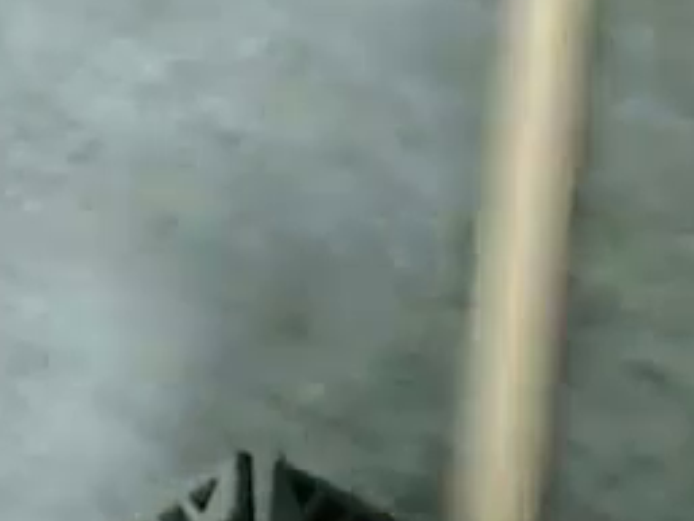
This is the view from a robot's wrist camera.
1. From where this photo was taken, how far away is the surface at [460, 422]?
12.9 cm
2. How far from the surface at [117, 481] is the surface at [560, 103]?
6.7 cm
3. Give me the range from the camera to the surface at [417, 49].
13.7 cm
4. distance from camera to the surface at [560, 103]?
12.9 cm
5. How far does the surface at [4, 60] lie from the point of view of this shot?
16.0 cm
